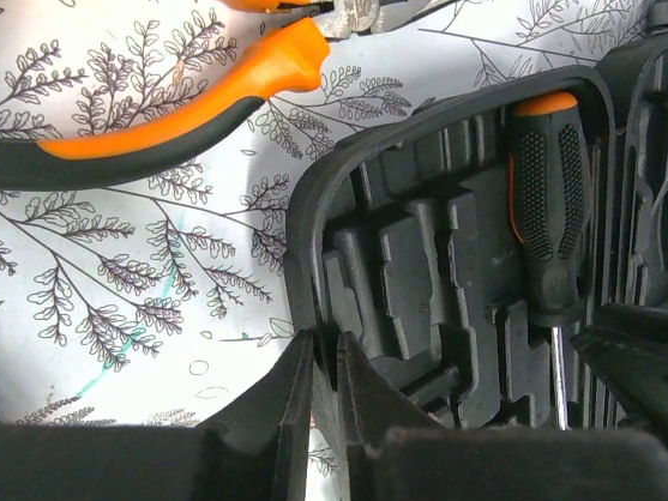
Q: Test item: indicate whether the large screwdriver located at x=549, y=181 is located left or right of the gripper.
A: right
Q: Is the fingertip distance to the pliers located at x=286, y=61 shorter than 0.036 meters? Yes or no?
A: no
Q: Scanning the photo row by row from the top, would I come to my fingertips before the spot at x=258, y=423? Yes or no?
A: yes
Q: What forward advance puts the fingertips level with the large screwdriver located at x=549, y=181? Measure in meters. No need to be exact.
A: about 0.06 meters
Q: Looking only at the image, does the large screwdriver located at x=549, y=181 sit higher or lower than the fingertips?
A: higher
